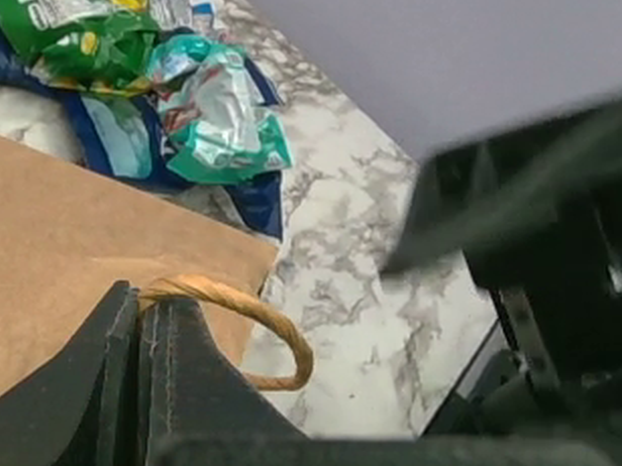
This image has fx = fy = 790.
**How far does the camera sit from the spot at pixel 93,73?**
The spot at pixel 93,73 is at a depth of 0.562 metres.

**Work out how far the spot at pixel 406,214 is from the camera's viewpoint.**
Along the camera's viewing axis, the spot at pixel 406,214 is 0.289 metres out.

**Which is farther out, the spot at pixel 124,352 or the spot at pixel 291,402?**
Ranking the spot at pixel 124,352 and the spot at pixel 291,402 by depth, the farther comes out as the spot at pixel 291,402.

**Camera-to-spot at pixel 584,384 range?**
The spot at pixel 584,384 has a depth from the camera of 0.298 metres.

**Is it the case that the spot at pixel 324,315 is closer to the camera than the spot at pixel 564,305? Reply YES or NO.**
NO

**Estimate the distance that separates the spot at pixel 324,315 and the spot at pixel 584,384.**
The straight-line distance between the spot at pixel 324,315 and the spot at pixel 584,384 is 0.332 metres.

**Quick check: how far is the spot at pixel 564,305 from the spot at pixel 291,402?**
The actual distance between the spot at pixel 564,305 and the spot at pixel 291,402 is close to 0.281 metres.

